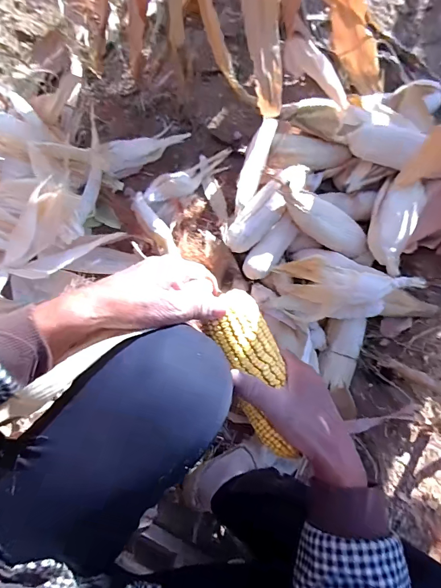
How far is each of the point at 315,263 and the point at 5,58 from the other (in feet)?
3.105

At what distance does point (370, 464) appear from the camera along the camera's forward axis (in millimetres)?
641

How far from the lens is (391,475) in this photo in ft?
2.089

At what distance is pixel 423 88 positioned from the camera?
0.839 meters

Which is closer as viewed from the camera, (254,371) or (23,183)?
(254,371)

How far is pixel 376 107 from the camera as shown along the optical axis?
0.816m

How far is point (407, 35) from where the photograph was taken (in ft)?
3.322

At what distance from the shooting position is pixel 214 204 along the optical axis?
0.780 m

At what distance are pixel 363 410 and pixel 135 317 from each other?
1.802 feet

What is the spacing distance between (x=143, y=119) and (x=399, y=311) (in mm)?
676

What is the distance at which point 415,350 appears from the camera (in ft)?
2.271

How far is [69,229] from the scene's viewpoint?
63.1cm

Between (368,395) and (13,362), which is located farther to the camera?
(368,395)

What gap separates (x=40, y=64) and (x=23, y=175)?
447 millimetres

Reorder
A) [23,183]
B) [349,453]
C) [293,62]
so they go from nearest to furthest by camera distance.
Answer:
[349,453], [23,183], [293,62]

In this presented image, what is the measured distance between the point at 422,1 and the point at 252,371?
47.83 inches

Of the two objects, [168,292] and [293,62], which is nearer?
[168,292]

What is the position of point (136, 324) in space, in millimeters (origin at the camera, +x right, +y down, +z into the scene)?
(-71, 26, 307)

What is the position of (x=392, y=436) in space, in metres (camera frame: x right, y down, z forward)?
(0.315, 0.260, 0.667)

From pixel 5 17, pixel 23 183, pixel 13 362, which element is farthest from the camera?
pixel 5 17

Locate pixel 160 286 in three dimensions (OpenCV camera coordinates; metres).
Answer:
(-0.053, -0.006, 0.319)

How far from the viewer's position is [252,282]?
30.21 inches

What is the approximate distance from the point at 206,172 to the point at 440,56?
75.3 cm
